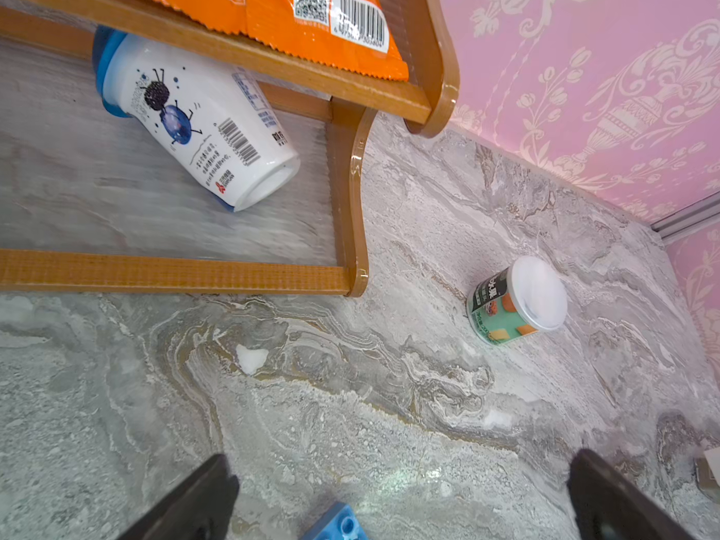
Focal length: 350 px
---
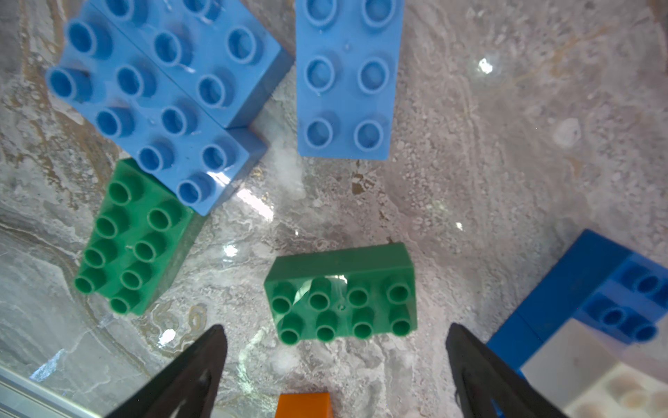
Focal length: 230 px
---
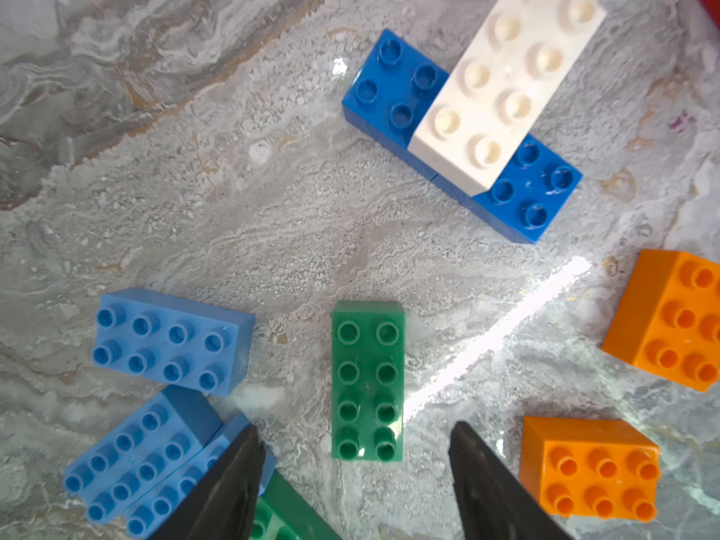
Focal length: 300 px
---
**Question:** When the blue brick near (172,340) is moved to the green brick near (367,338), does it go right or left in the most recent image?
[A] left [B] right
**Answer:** [B] right

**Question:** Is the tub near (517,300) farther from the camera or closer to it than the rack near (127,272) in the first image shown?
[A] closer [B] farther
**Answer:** [B] farther

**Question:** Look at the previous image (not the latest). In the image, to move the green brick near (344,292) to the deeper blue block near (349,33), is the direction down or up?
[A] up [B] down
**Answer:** [A] up

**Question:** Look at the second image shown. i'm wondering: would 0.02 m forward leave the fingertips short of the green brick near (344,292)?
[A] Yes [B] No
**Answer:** [B] No

